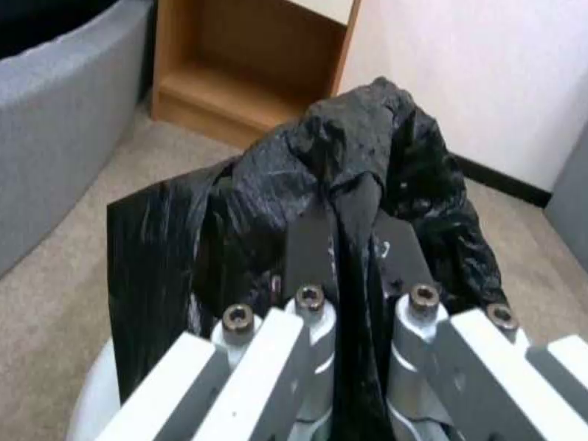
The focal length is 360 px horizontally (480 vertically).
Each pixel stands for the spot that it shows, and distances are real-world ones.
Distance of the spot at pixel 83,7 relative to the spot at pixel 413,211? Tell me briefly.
Roughly 63.5 centimeters.

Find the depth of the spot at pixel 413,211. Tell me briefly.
Maybe 16.3 centimeters.

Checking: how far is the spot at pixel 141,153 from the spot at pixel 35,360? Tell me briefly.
Estimated: 39.6 centimeters.

